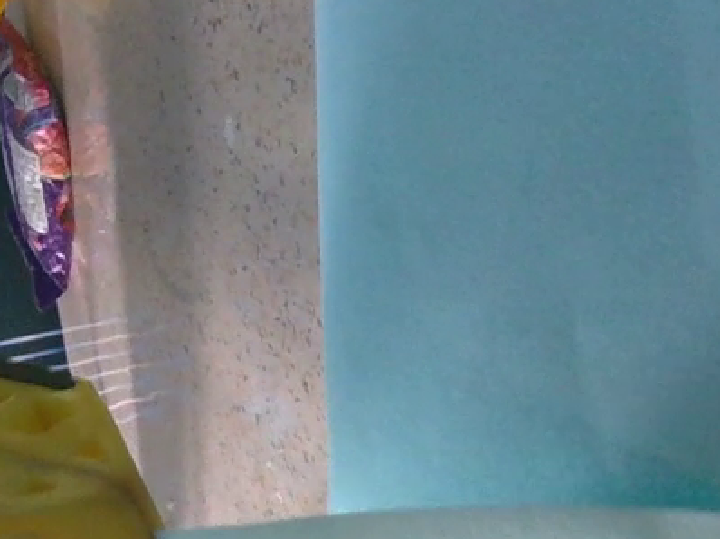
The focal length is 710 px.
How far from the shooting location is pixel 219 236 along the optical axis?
0.786 feet

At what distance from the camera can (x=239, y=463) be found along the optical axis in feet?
0.88

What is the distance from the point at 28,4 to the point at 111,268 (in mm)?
212

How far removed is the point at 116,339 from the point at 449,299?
344 millimetres

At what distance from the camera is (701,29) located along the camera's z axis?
83mm

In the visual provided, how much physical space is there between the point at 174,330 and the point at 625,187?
25.0 centimetres

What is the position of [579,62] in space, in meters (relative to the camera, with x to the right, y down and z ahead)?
(0.029, -0.028, 0.097)

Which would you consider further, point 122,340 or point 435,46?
point 122,340

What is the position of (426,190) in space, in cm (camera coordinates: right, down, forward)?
(1.2, -1.4, 12.7)

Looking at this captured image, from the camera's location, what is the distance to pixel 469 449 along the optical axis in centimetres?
12.6

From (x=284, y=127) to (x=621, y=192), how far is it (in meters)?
0.11

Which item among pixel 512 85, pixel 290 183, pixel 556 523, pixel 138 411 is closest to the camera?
pixel 556 523

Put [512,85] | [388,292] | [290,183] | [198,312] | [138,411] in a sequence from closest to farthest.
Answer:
[512,85], [388,292], [290,183], [198,312], [138,411]

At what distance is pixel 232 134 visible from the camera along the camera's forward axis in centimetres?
21.5

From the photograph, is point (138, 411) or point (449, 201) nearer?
point (449, 201)

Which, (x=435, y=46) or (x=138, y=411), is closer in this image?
(x=435, y=46)

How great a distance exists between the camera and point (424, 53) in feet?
0.41

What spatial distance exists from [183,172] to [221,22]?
0.228ft

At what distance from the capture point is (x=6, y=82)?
43.3cm

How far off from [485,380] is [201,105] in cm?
15.3

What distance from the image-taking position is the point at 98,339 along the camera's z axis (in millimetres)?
482

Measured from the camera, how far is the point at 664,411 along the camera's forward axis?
0.09 meters

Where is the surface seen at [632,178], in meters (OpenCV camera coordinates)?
(0.035, -0.012, 0.092)
